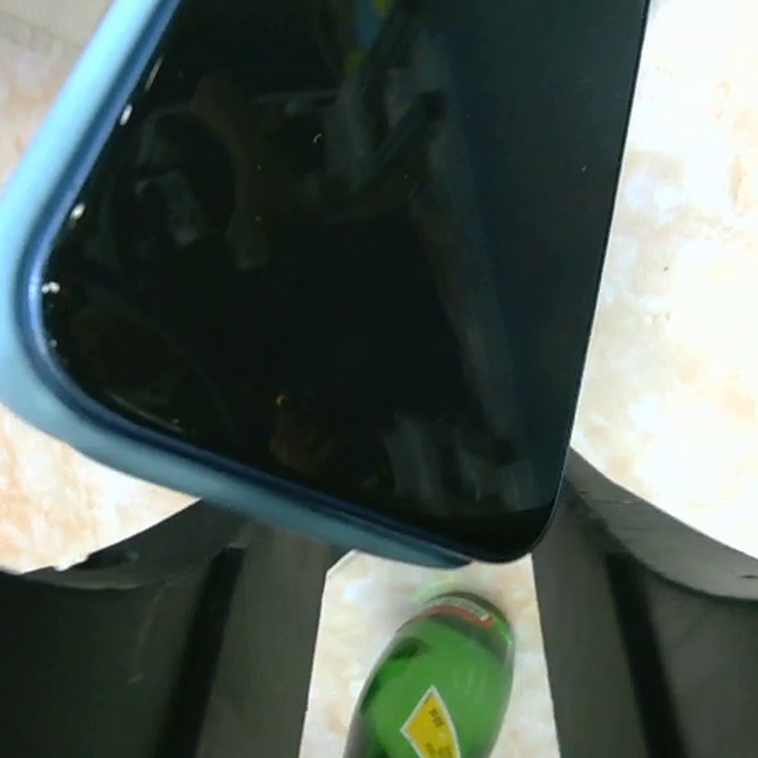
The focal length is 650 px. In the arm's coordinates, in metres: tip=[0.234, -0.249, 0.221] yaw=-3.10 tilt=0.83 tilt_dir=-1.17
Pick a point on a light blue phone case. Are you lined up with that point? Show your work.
Light blue phone case: at (2, 279)
Going straight down, the gripper lands at: (574, 354)
Gap right in the image: about 0.007 m, ignoring height (the point only appears left of the landing spot because of the viewpoint)
Gap up in the image: about 0.036 m
Image right, in the arm's axes = (cos(yaw), sin(yaw)) = (cos(-3.10), sin(-3.10)) = (-0.999, -0.042)
Image up, in the arm's axes = (-sin(yaw), cos(yaw)) = (0.042, -0.999)
Move = gap right * image right + gap up * image up = 0.007 * (-0.999, -0.042) + 0.036 * (0.042, -0.999) = (-0.005, -0.036) m
Goal = tip + move = (0.234, -0.249) + (-0.005, -0.036) = (0.229, -0.285) m
Distance to move = sqrt((-0.005)^2 + (-0.036)^2) = 0.036 m
Lined up (within 0.02 m)? 0.036 >= 0.02, so no
